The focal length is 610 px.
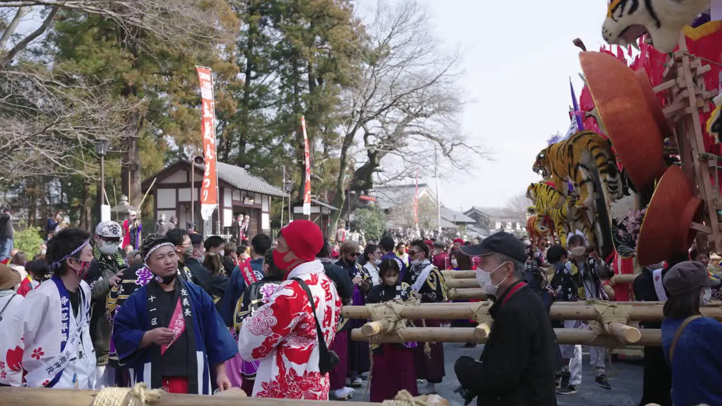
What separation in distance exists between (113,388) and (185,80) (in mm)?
23584

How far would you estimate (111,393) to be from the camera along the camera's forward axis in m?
2.49

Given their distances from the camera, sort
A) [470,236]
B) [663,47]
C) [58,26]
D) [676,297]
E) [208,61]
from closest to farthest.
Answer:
1. [676,297]
2. [663,47]
3. [58,26]
4. [208,61]
5. [470,236]

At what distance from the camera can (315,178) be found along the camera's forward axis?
110 ft

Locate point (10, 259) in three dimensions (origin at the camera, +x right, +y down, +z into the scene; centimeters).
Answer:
(-608, 98, 1052)

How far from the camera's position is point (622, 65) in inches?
272

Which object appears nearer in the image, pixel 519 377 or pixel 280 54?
pixel 519 377

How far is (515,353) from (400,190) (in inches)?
1509

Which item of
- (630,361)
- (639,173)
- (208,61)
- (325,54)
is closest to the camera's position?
(639,173)

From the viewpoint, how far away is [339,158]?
33.7 meters

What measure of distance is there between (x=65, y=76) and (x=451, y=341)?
17639mm

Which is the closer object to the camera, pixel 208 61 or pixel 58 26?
pixel 58 26

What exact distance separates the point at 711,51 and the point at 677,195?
5.47ft

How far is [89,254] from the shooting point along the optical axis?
13.5 feet

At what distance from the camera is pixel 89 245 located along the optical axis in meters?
4.16

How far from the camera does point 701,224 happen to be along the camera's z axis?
21.2ft

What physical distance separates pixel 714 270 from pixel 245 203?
24067mm

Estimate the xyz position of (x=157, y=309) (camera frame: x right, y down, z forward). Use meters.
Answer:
(-1.30, 0.68, 3.87)

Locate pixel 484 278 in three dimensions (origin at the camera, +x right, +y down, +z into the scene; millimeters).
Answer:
(665, 404, 3258)

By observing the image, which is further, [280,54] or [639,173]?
[280,54]

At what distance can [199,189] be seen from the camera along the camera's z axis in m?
27.1

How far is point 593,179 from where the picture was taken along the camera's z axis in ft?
28.7

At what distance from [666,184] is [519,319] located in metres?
4.37
